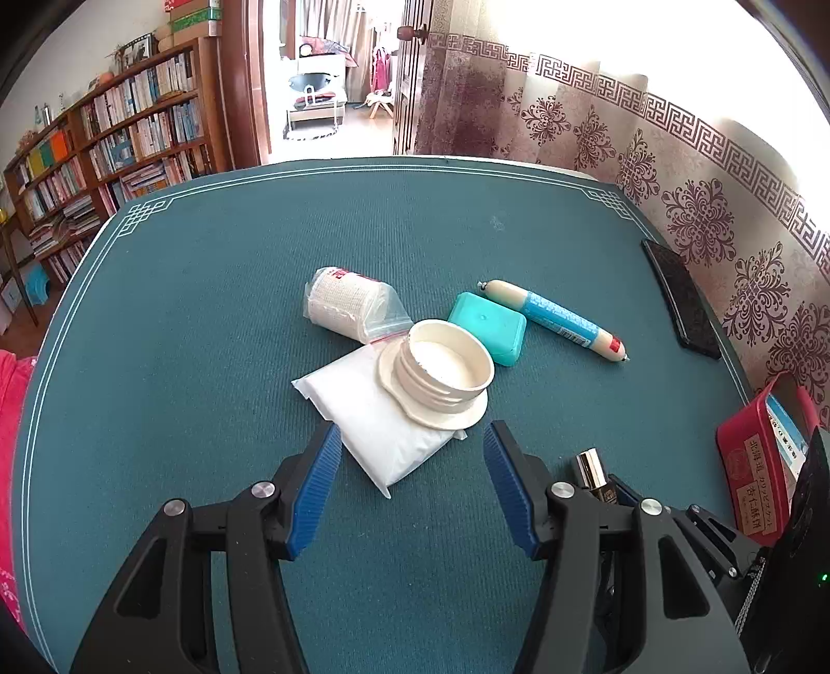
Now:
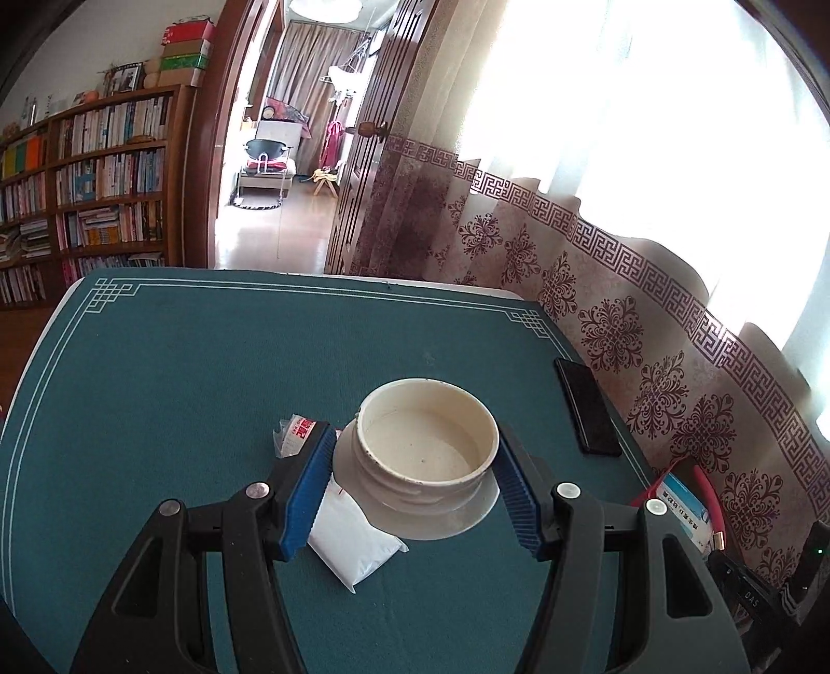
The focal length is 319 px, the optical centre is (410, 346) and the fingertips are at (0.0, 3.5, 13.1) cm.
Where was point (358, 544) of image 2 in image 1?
[398, 442]
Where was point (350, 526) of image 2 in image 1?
[392, 424]
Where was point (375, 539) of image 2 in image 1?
[419, 434]
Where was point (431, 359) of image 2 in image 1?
[500, 224]
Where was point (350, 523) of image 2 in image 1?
[392, 421]
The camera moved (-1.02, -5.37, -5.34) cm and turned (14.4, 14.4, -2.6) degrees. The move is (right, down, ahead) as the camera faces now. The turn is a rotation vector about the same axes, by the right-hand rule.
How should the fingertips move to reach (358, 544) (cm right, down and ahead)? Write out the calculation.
Match in image 1: (398, 442)
Lens distortion: too large to triangulate
Depth by eye ≈ 18.3 cm
Right of the camera ≈ -3.5 cm
Down from the camera ≈ 13.3 cm
From the fingertips = (right, down, depth) - fingertips = (-3.5, 13.3, 18.3) - (0.0, 3.5, 13.1) = (-3.5, 9.8, 5.2) cm
Between the fingers? no
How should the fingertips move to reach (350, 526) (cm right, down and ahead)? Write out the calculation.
Match in image 1: (392, 424)
Lens distortion: too large to triangulate
Depth by eye ≈ 19.1 cm
Right of the camera ≈ -4.0 cm
Down from the camera ≈ 12.3 cm
From the fingertips = (right, down, depth) - fingertips = (-4.0, 12.3, 19.1) - (0.0, 3.5, 13.1) = (-4.0, 8.8, 6.0) cm
Between the fingers? no
